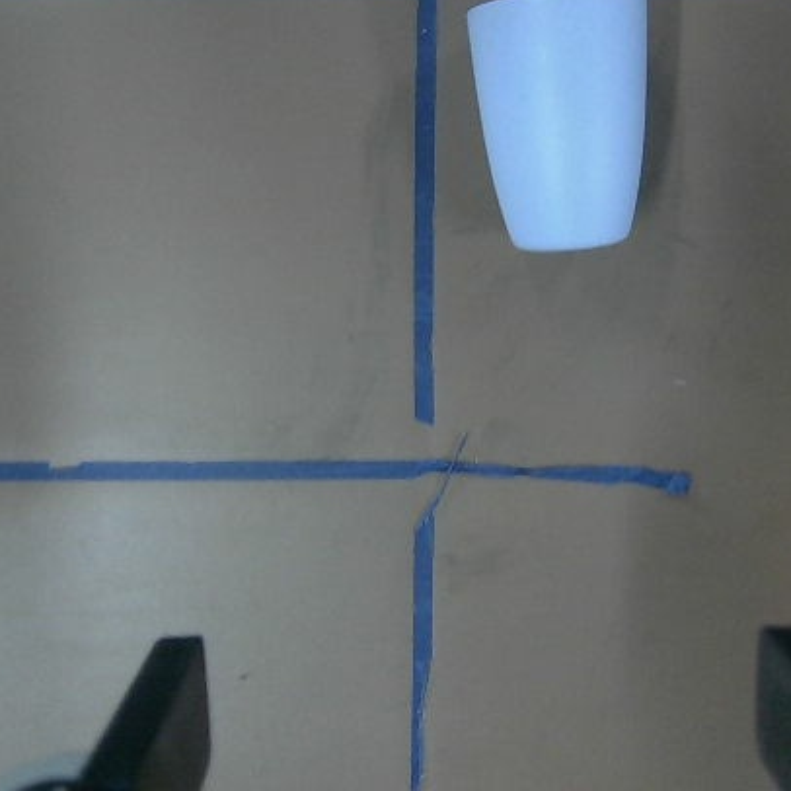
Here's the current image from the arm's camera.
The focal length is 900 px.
L/R offset to the cup @ 558,55 from the tips?
(a) right: 5 centimeters (b) left: 5 centimeters
a
How far does the TCP still need to travel forward to reach the level of the cup @ 558,55?
(a) 40 centimeters (b) 23 centimeters
b
Vertically, in the tool's frame, how far is it from the tool tip's line to the cup @ 558,55?
(a) down: 15 centimeters (b) up: 15 centimeters
b
